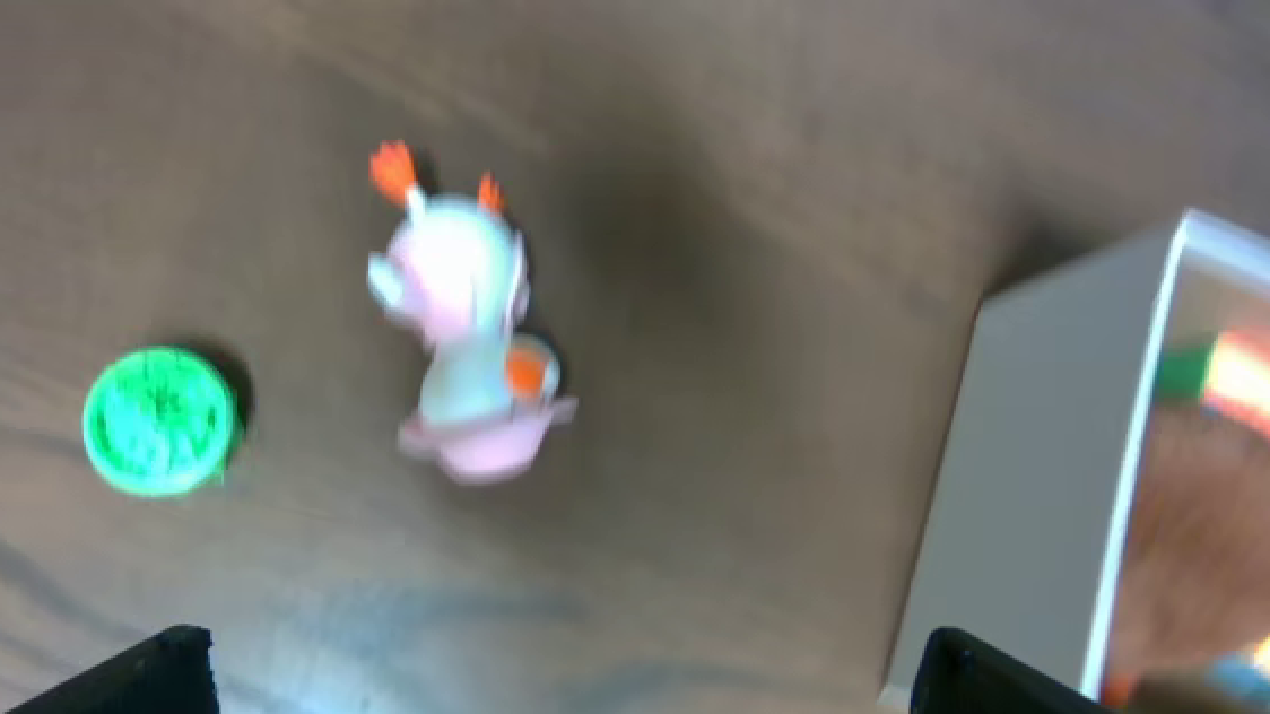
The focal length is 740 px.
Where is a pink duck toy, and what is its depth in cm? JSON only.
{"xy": [446, 281], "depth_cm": 26.6}
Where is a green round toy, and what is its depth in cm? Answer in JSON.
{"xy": [159, 410], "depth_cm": 26.5}
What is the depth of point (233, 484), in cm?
29.0
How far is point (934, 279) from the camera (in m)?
0.347
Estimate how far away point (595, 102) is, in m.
0.339
